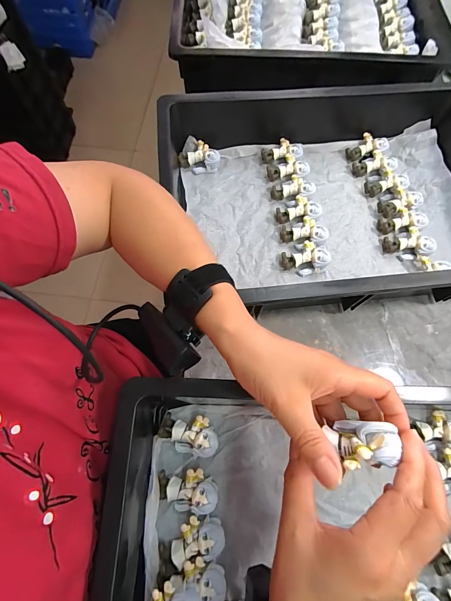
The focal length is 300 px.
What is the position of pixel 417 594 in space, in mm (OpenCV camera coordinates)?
(173, 266, 271)

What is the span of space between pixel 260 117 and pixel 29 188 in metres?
0.36

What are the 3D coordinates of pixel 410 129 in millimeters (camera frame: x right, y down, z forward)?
(294, -273, 479)

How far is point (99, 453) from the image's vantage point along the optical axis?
277 mm

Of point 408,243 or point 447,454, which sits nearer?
point 447,454

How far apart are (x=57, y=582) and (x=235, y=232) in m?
0.39

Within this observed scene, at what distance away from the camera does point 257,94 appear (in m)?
0.42

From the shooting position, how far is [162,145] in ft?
1.37

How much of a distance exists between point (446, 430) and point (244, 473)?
0.719ft

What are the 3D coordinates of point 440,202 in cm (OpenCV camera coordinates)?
(31.7, -14.5, 44.3)

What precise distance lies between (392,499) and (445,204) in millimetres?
433

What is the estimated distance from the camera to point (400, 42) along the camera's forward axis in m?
0.55

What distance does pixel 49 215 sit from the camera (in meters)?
0.23

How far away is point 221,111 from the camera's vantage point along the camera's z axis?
43.8cm

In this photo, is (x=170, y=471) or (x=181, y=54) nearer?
(x=170, y=471)

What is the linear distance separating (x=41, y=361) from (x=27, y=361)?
0.01 m

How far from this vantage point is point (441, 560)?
285 mm

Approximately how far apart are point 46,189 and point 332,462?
278 millimetres

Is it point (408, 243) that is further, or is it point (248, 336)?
point (408, 243)

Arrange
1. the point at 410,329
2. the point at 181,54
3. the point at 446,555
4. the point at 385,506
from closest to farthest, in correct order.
the point at 385,506
the point at 446,555
the point at 410,329
the point at 181,54

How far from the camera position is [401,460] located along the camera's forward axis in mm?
187

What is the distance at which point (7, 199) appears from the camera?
21.4 cm

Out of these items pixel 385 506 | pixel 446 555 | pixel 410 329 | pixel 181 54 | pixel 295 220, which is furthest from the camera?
pixel 181 54
